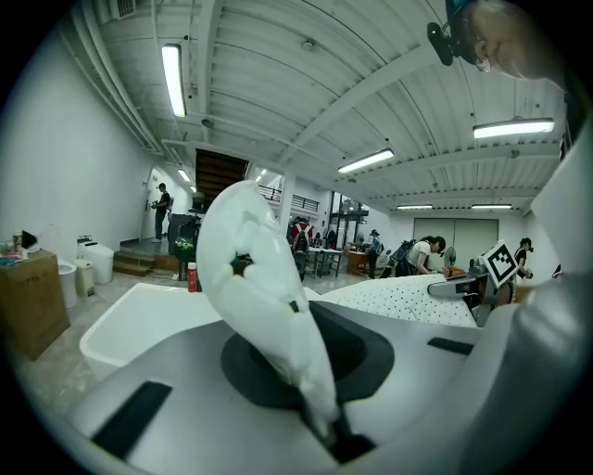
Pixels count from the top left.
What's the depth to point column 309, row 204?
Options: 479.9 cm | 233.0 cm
479.9 cm
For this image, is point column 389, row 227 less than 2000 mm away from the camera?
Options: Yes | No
No
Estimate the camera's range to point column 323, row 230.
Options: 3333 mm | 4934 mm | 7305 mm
4934 mm
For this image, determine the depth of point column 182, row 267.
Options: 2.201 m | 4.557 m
2.201 m
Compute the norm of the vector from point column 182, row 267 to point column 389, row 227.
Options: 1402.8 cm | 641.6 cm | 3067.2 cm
641.6 cm
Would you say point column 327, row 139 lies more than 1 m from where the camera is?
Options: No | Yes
Yes
